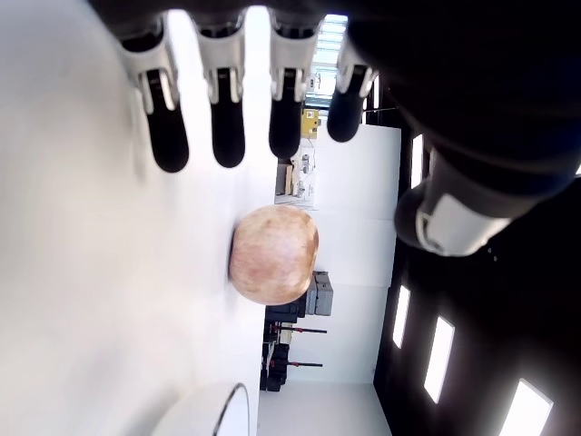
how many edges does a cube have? 12 edges
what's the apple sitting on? a white tabletop
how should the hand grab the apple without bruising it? Wrap the fingers and thumb around its sides and squeeze gently, just enough to stop it slipping.
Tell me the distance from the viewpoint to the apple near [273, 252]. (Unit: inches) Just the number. 11.0
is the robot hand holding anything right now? No, the hand is open and empty.
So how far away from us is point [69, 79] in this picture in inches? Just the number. 3.0
